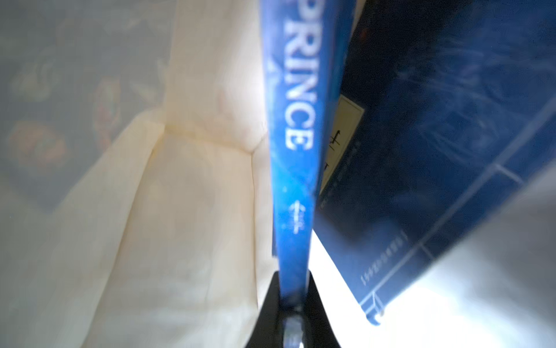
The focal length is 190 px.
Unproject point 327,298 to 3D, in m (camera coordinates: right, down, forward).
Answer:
(0.035, 0.104, 0.168)

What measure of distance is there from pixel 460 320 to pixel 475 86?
109 mm

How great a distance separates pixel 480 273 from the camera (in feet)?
0.32

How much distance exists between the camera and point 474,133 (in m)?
0.07

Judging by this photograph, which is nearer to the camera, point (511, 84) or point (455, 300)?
point (511, 84)

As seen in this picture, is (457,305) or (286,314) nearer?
(286,314)

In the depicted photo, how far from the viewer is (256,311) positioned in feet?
0.66

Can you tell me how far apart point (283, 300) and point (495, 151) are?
3.43 inches

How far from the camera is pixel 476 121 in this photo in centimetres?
6.7

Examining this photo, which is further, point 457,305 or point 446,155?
point 457,305

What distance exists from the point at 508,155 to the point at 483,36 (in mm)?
37

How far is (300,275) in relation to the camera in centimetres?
6.2

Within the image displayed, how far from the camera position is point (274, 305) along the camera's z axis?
7.1 cm

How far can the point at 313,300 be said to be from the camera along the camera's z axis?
0.07m

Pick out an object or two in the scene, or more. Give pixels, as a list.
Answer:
- canvas bag (195,180)
- thin blue book (296,151)

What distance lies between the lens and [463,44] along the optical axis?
0.07 m

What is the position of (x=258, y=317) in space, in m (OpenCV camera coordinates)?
(-0.009, 0.047, 0.066)
